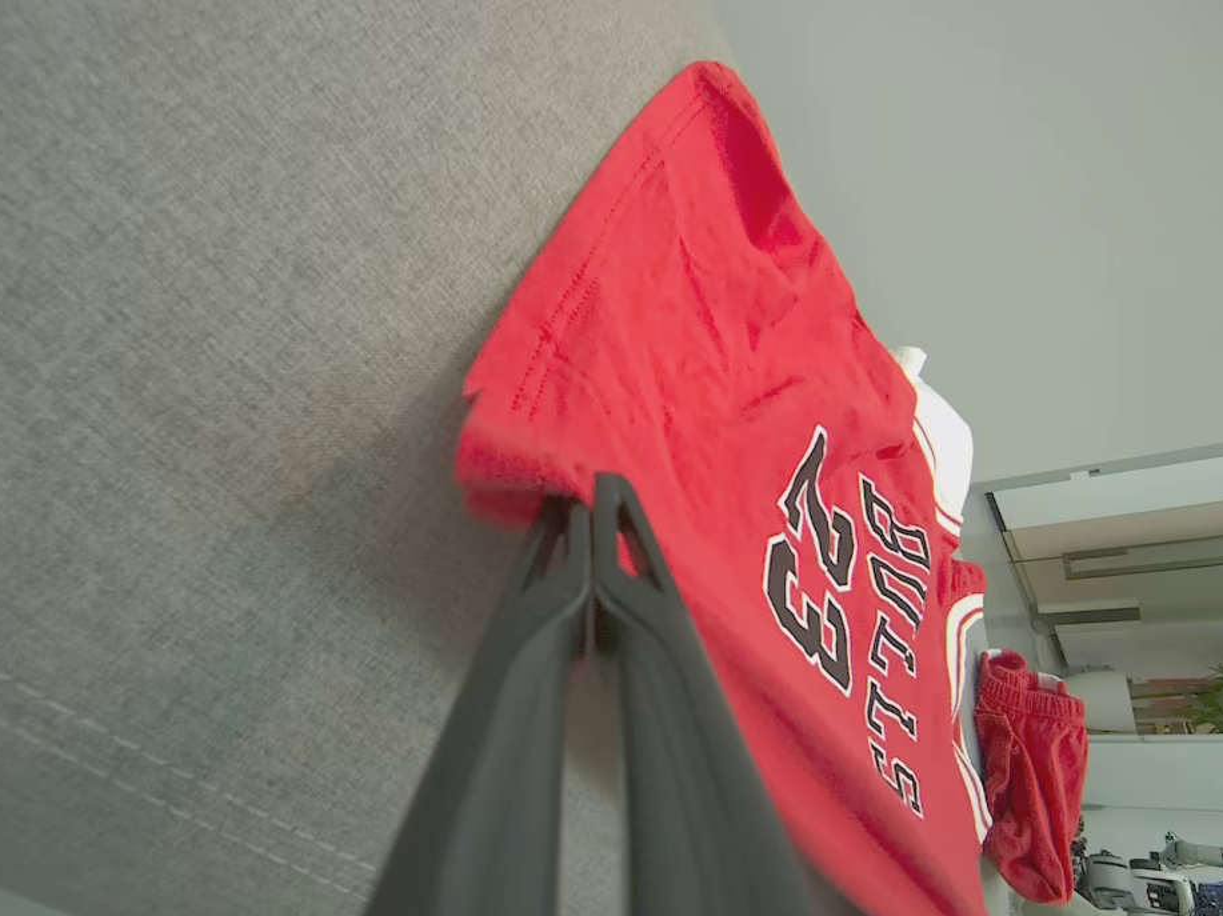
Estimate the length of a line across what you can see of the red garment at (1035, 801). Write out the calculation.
Real size ≈ 16.7 cm
Edge pixels: (1027, 668), (1041, 901)
Size in the image = √((1041 - 1027)² + (901 - 668)²) = 233 px
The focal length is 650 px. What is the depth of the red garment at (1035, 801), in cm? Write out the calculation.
Distance from the camera = focal length · real size / size in the image = 650 · 16.7 / 233 = 46.6 cm
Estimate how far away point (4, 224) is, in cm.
10.1
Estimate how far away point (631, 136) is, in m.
0.21
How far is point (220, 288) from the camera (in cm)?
12.2
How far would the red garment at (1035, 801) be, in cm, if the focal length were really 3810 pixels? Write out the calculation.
Distance from the camera = focal length · real size / size in the image = 3810 · 16.7 / 233 = 273.1 cm
